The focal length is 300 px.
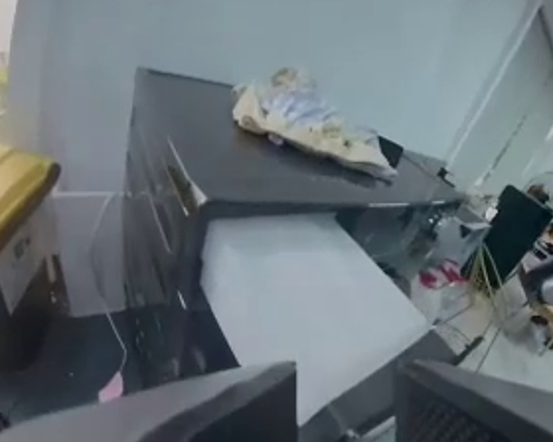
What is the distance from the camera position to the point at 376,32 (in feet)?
3.344

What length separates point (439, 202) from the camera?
49.8cm

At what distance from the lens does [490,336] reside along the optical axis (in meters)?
1.830

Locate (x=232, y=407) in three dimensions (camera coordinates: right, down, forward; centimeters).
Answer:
(-1.5, 5.5, 8.2)

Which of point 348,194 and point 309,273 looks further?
point 348,194

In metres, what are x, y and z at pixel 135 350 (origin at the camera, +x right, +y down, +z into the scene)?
(-0.483, 0.424, 0.941)

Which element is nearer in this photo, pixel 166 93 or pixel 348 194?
pixel 348 194

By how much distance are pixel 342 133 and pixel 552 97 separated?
4375 millimetres

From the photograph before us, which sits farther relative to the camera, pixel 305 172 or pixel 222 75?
pixel 222 75

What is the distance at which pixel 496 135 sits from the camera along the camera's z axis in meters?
2.566

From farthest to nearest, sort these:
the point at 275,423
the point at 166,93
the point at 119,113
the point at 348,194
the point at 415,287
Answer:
the point at 415,287 → the point at 119,113 → the point at 166,93 → the point at 348,194 → the point at 275,423

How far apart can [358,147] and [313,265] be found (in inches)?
11.52

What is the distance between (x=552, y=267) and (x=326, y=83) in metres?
1.049

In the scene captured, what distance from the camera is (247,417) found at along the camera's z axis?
0.283 ft

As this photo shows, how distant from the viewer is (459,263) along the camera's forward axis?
1.673 meters

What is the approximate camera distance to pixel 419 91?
4.444 ft

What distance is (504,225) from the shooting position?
218.4cm

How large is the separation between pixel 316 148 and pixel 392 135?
1.215m

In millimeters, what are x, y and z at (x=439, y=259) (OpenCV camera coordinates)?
(952, 233, 1569)

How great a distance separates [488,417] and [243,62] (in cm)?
102.9

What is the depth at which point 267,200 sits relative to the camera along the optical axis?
29.7 cm

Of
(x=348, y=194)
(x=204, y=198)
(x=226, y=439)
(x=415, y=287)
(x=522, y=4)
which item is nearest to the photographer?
(x=226, y=439)

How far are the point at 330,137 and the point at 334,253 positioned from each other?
0.216m
